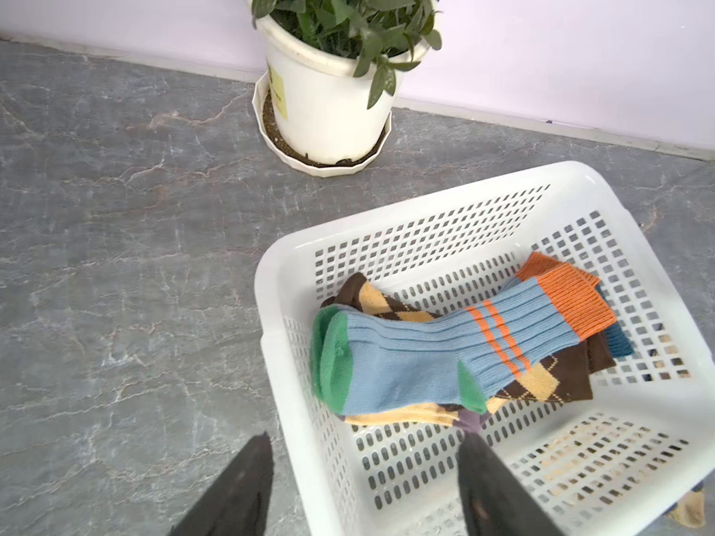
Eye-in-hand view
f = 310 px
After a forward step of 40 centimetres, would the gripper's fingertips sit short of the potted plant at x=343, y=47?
no
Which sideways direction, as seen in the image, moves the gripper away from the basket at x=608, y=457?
left
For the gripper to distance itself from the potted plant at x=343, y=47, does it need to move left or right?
right
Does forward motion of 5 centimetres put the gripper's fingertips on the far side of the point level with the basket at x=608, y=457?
no
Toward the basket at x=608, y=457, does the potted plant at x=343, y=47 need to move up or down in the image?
down
